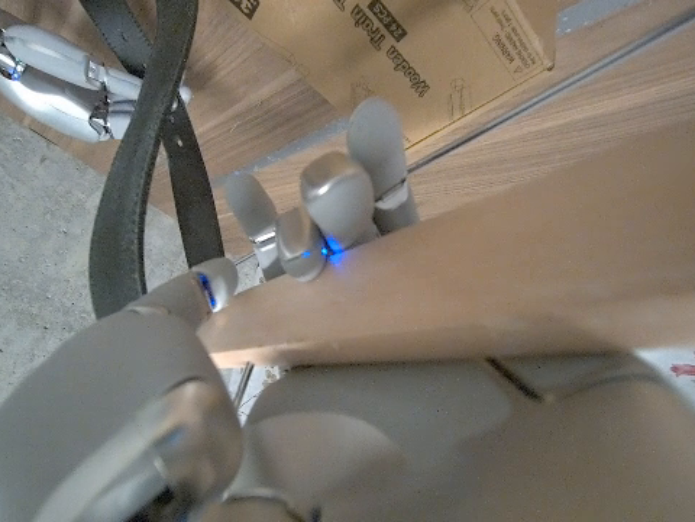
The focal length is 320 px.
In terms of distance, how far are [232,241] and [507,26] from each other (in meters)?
0.73

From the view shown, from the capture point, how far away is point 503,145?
1.275 ft

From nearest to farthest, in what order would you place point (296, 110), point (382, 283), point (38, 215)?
point (382, 283) < point (296, 110) < point (38, 215)

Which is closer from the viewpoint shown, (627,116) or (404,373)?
(404,373)

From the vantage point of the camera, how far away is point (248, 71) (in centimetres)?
36.2

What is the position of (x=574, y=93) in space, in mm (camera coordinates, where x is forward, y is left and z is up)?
(323, -205, 140)

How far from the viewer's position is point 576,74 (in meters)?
0.31

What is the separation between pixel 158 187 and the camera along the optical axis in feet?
2.14

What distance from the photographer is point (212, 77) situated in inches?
14.90

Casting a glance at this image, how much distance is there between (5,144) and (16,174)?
2.00 inches

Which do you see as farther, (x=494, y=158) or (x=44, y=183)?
(x=44, y=183)

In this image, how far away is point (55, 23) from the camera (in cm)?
35.2

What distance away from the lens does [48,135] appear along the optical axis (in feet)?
1.86

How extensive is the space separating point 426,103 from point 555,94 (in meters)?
0.14

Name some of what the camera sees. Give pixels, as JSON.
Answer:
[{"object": "belt", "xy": [148, 160]}, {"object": "block", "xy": [511, 248]}]

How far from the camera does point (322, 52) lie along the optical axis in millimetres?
253

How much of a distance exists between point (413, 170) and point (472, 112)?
0.18m

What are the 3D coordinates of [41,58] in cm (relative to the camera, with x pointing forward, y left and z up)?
(23.9, 24.8, 15.0)
